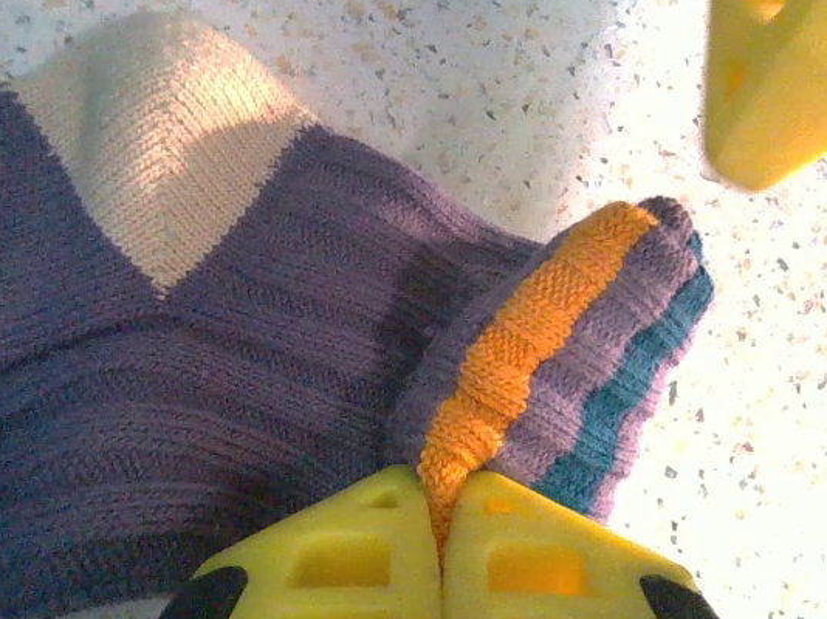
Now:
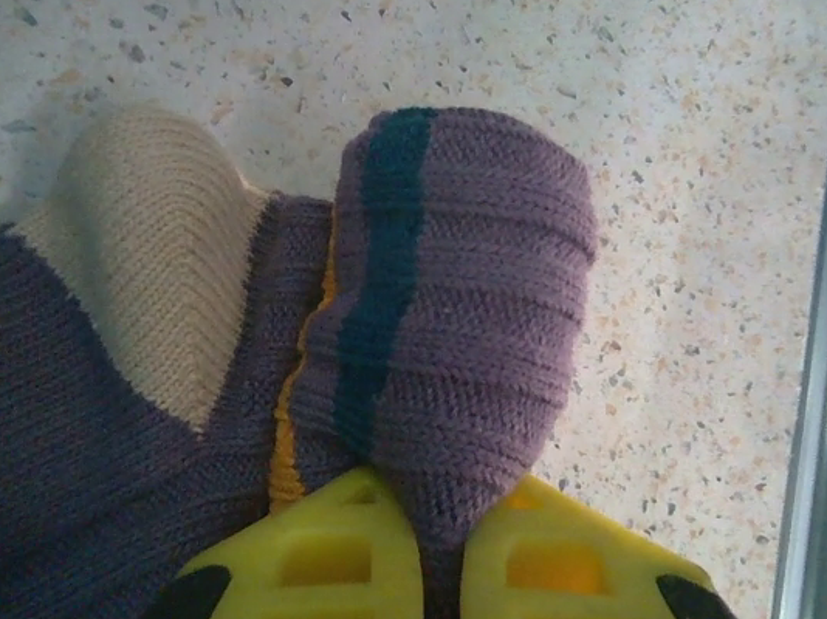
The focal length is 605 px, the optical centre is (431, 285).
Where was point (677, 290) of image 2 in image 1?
[820, 386]
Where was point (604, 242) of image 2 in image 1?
[741, 336]
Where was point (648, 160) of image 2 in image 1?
[795, 245]
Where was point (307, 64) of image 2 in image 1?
[453, 167]
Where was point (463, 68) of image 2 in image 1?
[605, 160]
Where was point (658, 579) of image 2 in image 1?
on the gripper
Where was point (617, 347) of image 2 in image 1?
[749, 448]
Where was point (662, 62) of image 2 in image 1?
hidden
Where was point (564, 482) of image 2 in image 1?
hidden
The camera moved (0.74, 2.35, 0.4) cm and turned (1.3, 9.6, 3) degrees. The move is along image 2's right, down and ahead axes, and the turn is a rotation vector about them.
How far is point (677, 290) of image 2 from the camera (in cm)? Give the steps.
In image 1: (820, 386)
Lens distortion: small
With the camera's turn undone = (820, 386) rotated by (-1.3, -9.6, -3) degrees = (695, 375)
Parallax in y = 375 - 290 = 85 px
Pixels from centre = 375 - 285 = 90 px
Depth = (focal length * move down - pixels from centre * move ahead) / parallax = (605 * 2.35 - 90 * 0.4) / 85 = (1421.75 - 36) / 85 = 1385.75 / 85 = 16.3 cm
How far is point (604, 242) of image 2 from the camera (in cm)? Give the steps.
In image 1: (741, 336)
Lens distortion: small
With the camera's turn undone = (741, 336) rotated by (-1.3, -9.6, -3) degrees = (625, 333)
Parallax in y = 333 - 242 = 91 px
Pixels from centre = 333 - 285 = 48 px
Depth = (focal length * move down - pixels from centre * move ahead) / parallax = (605 * 2.35 - 48 * 0.4) / 91 = (1421.75 - 19.2) / 91 = 1402.55 / 91 = 15.4 cm
